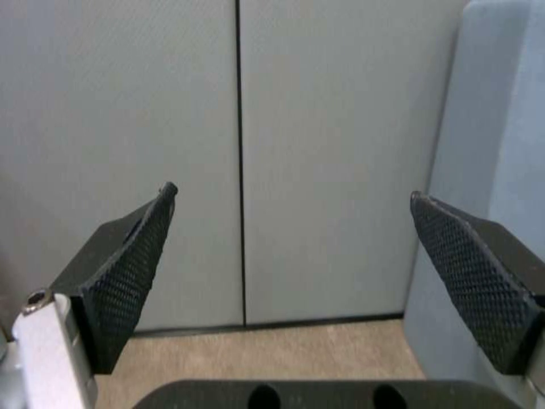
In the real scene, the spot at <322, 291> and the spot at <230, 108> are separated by 39.5 centimeters, point to point.
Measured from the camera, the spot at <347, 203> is 61.6 centimeters away.
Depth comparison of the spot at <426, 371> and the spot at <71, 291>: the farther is the spot at <426, 371>.
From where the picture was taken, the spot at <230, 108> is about 53.2 centimeters away.
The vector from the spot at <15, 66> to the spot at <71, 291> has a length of 60.0 centimeters.
